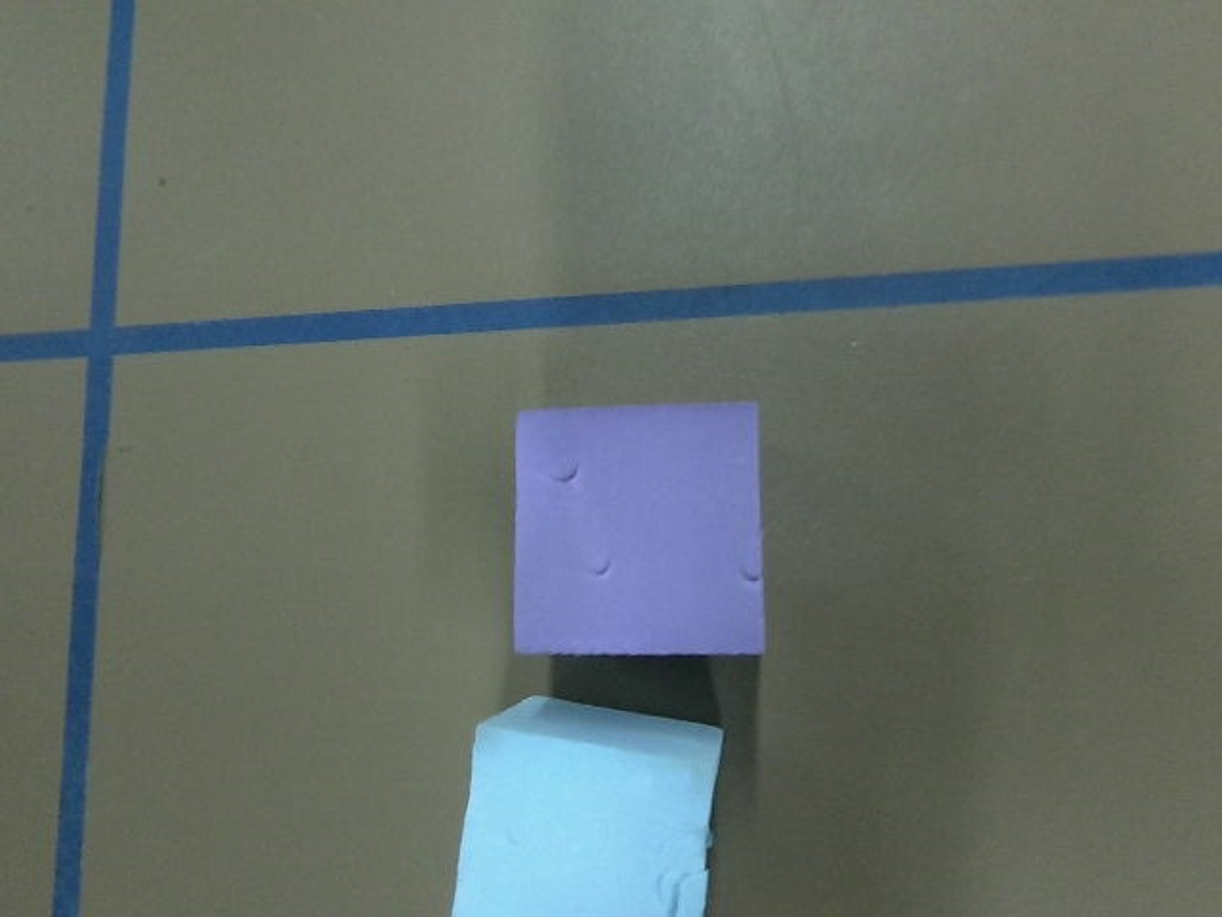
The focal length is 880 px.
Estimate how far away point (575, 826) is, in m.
0.20
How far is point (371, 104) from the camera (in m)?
0.30
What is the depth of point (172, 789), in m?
0.29
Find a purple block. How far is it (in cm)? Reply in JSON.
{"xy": [638, 562], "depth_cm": 21.3}
